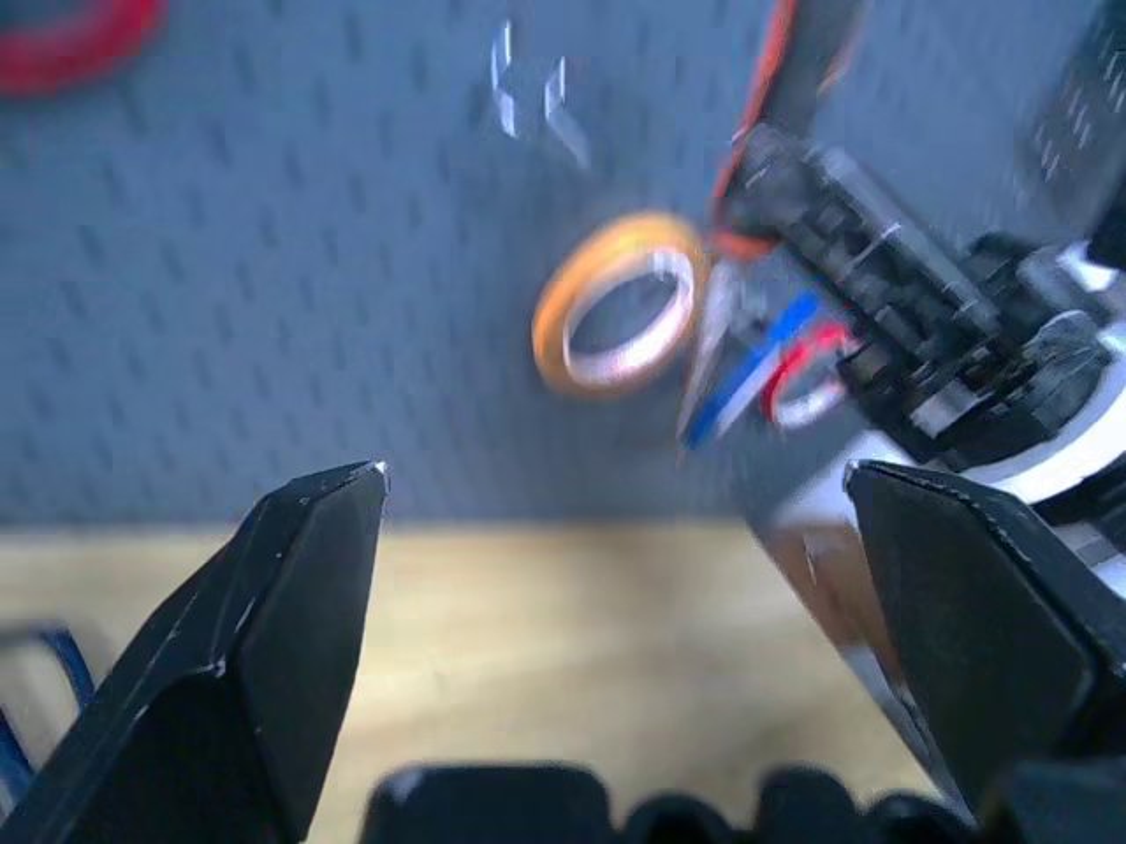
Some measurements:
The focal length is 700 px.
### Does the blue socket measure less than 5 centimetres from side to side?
not found

